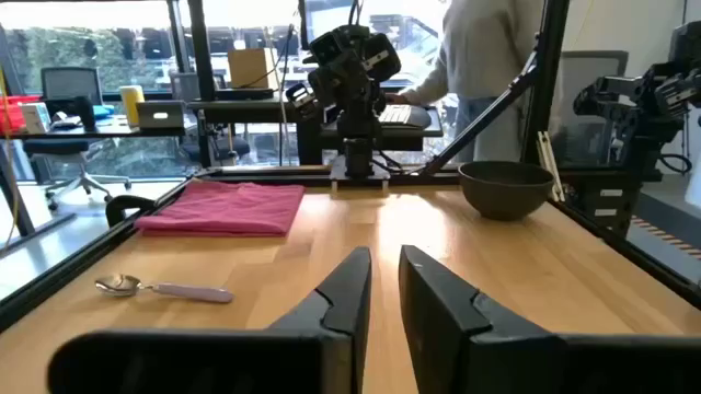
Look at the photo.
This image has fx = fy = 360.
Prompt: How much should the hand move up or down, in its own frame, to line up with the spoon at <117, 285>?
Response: 17.8 centimetres down

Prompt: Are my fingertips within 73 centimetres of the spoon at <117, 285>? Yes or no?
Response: Yes

